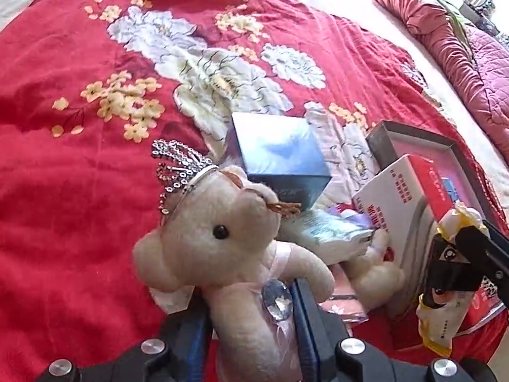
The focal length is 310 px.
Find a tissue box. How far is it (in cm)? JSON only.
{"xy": [278, 153], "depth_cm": 24.7}
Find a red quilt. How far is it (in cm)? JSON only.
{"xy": [16, 224], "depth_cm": 18.8}
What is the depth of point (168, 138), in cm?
29.0
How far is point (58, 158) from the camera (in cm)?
22.5
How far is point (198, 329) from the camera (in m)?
0.088
